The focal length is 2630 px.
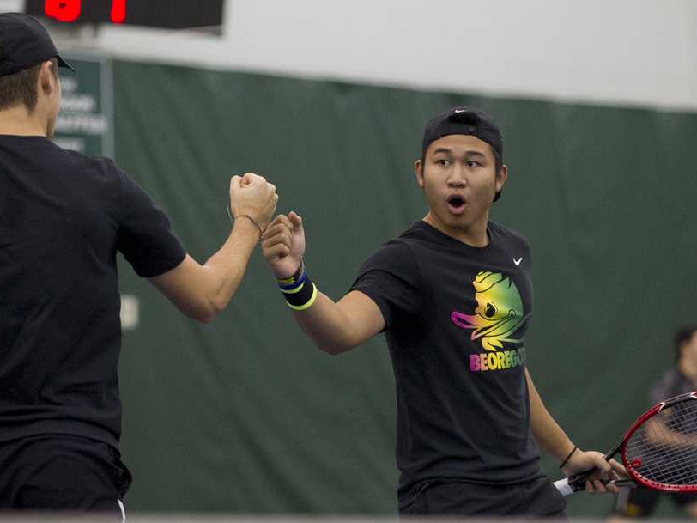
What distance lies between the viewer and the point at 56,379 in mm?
5149

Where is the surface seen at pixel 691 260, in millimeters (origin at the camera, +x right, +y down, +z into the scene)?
(2250, -6, 17309)

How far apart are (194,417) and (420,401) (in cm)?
831

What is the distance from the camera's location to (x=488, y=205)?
6.70 metres

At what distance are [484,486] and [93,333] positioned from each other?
1.30 metres

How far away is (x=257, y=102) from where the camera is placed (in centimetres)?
1509

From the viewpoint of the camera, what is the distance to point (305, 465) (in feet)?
48.8

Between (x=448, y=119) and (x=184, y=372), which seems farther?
(x=184, y=372)

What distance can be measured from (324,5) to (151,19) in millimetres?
3394

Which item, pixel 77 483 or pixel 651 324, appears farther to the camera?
pixel 651 324

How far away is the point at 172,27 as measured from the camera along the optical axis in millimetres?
13145

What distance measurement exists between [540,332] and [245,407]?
2470 mm

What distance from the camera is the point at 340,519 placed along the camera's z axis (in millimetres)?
15095

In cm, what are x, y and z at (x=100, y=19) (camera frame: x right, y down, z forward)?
(-122, -119, 1290)

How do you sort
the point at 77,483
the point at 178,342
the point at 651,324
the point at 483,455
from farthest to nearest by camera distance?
the point at 651,324 > the point at 178,342 > the point at 483,455 > the point at 77,483

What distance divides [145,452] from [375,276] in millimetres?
8135

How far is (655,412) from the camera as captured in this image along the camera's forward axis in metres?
6.99

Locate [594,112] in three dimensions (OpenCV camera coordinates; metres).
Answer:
(1.57, -0.95, 16.88)

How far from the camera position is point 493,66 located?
56.9ft

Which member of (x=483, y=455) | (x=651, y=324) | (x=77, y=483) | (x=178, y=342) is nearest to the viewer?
(x=77, y=483)

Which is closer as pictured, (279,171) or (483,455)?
(483,455)

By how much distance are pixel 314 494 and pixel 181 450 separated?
0.91 m

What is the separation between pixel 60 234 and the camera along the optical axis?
517 cm
